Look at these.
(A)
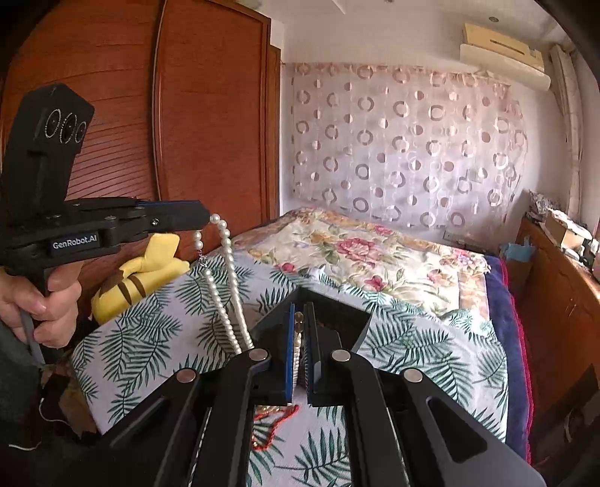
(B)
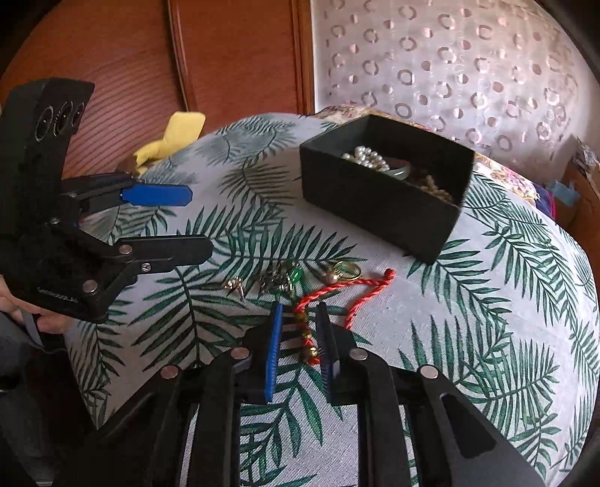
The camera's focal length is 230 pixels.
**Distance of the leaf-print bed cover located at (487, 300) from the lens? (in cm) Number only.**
12.6

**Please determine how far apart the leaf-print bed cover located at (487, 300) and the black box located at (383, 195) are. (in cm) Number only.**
11.3

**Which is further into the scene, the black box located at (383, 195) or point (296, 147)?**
point (296, 147)

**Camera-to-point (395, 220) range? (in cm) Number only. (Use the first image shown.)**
200.7

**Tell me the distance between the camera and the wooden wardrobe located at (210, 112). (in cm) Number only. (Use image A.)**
90.2

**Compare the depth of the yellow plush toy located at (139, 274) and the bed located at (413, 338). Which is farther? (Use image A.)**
yellow plush toy

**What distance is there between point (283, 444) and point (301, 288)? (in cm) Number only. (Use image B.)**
9.8

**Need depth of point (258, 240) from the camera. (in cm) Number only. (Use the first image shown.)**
114.8

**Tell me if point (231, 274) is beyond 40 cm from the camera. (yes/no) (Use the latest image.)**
No.

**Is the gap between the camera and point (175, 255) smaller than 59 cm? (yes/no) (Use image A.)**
No.

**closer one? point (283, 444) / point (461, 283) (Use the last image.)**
point (283, 444)

